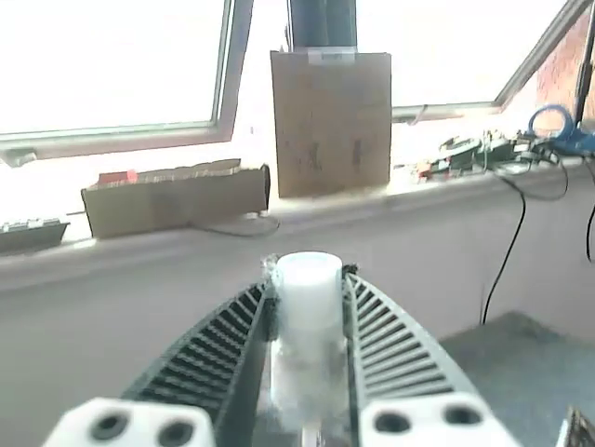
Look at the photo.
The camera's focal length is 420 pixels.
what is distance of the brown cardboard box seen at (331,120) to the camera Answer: 59 centimetres.
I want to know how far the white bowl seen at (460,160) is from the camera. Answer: Not visible.
